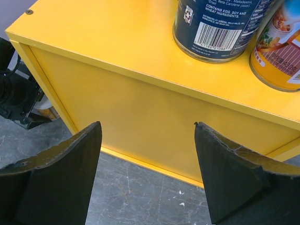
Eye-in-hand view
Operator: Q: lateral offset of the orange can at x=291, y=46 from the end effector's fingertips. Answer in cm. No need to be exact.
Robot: From here, 12 centimetres right.
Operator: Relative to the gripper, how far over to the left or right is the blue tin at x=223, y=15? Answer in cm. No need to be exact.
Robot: Maybe 6 centimetres right.
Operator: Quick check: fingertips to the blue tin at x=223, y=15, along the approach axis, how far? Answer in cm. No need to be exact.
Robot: Approx. 8 centimetres.
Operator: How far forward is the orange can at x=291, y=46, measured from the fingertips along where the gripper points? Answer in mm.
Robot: Approximately 61 millimetres.
